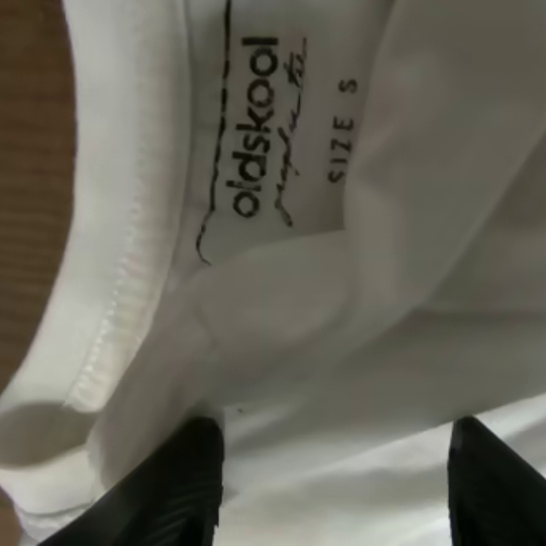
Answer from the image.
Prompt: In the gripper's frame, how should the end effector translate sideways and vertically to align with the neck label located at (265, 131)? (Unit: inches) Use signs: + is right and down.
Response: -0.4, -2.0

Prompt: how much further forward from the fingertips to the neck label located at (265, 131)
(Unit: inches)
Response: 1.0

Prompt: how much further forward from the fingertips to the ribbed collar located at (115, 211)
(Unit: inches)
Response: 1.0

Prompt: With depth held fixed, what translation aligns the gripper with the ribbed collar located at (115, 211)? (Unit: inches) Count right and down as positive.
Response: -1.6, -1.4

